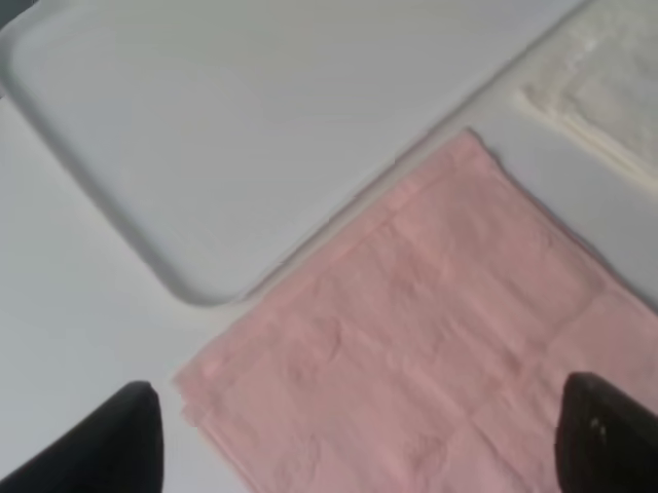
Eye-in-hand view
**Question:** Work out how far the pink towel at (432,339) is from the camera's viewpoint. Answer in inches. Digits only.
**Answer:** 14.8

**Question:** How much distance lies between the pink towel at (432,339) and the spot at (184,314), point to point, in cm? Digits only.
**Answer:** 15.4

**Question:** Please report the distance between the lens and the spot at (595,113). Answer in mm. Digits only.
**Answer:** 420

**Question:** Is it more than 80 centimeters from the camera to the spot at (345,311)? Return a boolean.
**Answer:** false

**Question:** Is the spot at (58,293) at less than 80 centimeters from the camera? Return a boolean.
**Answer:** true

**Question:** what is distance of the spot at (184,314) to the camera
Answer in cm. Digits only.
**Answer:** 39.1

